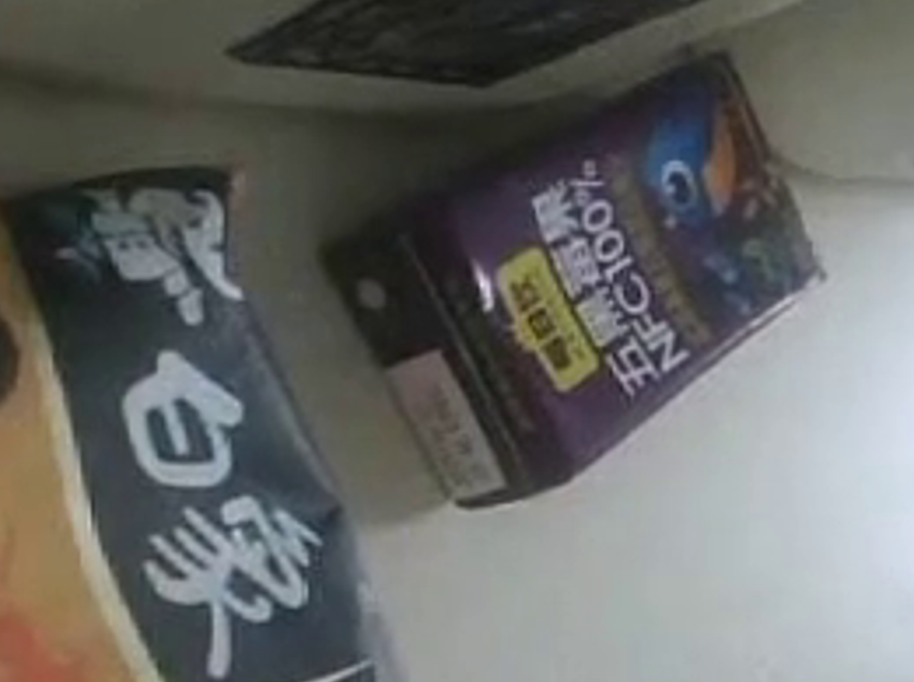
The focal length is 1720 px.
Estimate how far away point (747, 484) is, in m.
0.359
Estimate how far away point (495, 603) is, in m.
0.303
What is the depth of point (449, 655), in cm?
29.4
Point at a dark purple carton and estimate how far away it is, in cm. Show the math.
Pixel: (537, 302)
Opposite edges: (522, 151), (656, 409)
Apparent size = √((656 − 522)² + (409 − 151)²) = 291 px
Real size ≈ 4.9 cm
Distance = focal length × real size / apparent size = 1720 × 4.9 / 291 = 29.0 cm
